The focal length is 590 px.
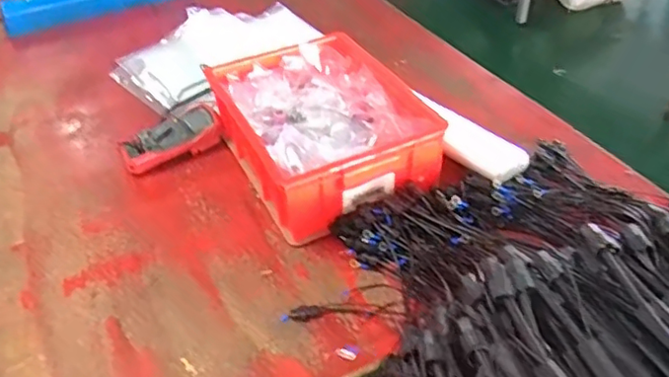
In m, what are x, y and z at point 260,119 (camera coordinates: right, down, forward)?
(-0.135, -0.124, 1.074)

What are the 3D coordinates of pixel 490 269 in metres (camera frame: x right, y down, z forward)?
(0.199, 0.104, 0.752)

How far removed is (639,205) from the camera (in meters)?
0.908

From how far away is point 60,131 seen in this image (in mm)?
1261

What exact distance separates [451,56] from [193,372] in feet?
3.132

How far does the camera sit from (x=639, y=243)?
80.2 centimetres

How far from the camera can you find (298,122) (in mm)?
1081

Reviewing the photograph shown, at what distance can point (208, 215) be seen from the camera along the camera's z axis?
1.042 m

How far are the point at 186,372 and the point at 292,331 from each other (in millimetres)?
156

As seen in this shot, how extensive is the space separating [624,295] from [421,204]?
342 millimetres

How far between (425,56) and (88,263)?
893 millimetres

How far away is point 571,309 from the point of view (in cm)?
74.2

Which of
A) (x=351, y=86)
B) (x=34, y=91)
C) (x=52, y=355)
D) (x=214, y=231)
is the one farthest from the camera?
(x=34, y=91)

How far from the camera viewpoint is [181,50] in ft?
4.762

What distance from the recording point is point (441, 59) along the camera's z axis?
1.421m

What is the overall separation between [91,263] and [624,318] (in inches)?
31.32

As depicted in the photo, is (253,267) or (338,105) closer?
(253,267)

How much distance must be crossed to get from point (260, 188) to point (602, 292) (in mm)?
592

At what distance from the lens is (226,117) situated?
1.198m

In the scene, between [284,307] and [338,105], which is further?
[338,105]

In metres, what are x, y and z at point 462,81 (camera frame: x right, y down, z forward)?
(0.303, -0.254, 1.405)

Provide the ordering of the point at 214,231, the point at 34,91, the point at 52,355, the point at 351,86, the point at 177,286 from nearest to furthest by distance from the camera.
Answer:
the point at 52,355
the point at 177,286
the point at 214,231
the point at 351,86
the point at 34,91

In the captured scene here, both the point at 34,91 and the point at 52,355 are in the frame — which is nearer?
the point at 52,355
